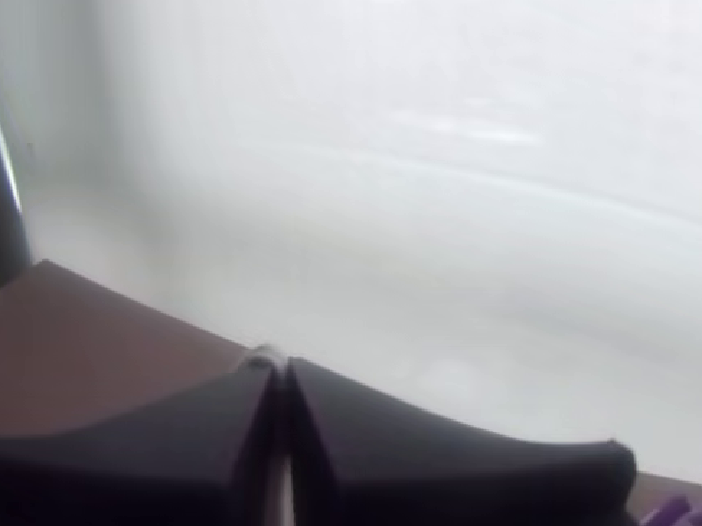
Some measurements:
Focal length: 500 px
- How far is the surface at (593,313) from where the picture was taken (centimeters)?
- I'd estimate 54.1 cm.
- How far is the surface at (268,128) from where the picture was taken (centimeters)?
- I'd estimate 62.1 cm.
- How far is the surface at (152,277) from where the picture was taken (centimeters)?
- I'd estimate 89.4 cm.
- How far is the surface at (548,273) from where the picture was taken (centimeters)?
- I'd estimate 54.7 cm.
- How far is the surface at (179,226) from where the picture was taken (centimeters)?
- I'd estimate 78.7 cm.
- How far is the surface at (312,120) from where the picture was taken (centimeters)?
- I'd estimate 58.9 cm.
